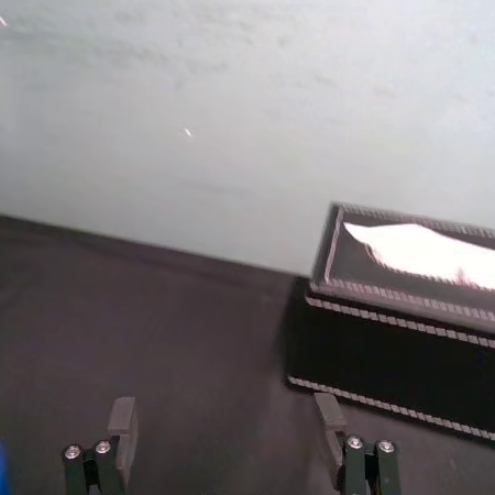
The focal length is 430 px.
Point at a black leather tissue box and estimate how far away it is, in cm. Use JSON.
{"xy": [416, 323], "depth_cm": 25.1}
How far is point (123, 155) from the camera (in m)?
0.735
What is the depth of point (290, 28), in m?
0.545
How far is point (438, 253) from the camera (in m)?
0.287
